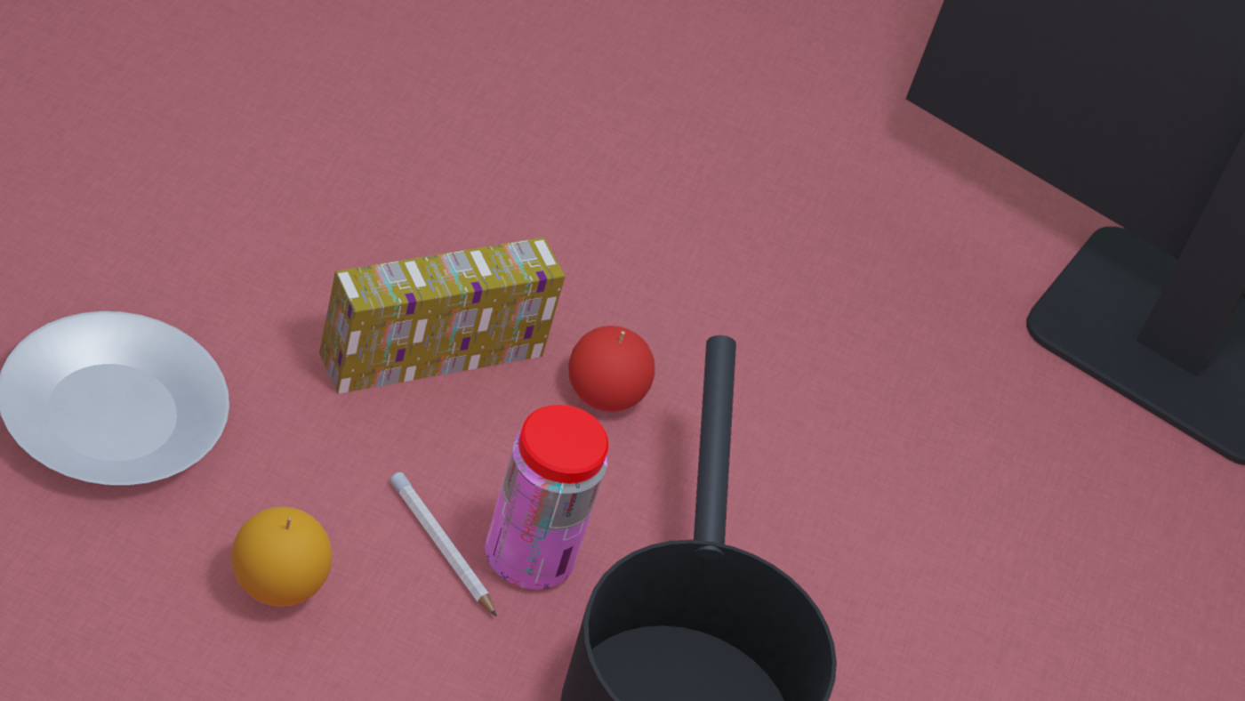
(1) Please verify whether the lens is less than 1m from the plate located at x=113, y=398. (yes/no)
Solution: no
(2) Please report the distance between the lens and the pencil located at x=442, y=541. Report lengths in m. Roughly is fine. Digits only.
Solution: 1.9
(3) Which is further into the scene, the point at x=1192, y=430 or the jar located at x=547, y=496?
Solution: point at x=1192, y=430
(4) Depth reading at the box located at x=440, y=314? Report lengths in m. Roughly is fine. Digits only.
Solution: 2.0
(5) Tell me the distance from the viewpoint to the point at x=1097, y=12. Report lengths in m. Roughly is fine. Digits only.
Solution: 2.1
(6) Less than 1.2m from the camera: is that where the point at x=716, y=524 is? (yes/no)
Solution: no
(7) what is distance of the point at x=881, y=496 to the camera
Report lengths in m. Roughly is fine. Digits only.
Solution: 2.0
